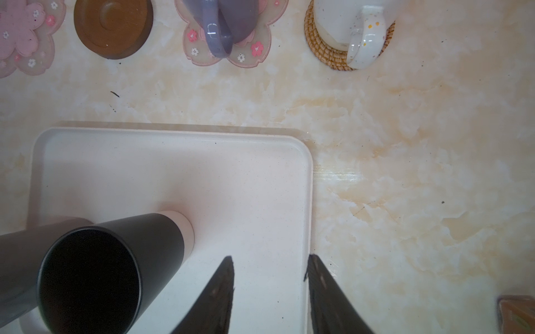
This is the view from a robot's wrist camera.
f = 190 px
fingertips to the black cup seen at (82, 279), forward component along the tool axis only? About 4.1 centimeters along the axis.
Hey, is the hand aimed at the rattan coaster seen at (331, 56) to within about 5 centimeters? no
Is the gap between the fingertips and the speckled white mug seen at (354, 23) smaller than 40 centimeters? yes
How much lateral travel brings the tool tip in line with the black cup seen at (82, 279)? I'd say 16.5 centimeters left.
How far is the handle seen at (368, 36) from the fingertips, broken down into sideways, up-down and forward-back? About 7.6 centimeters right, 10.4 centimeters up and 10.9 centimeters forward.
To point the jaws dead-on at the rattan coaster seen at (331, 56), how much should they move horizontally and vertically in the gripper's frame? The alignment correction needed for the rattan coaster seen at (331, 56) in the tool frame is 7.5 centimeters right and 9.3 centimeters up.
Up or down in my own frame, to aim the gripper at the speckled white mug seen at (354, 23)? For pointing at the speckled white mug seen at (354, 23), the required vertical shift in the gripper's frame is up.
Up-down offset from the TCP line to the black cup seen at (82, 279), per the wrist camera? Go 7.3 centimeters down.
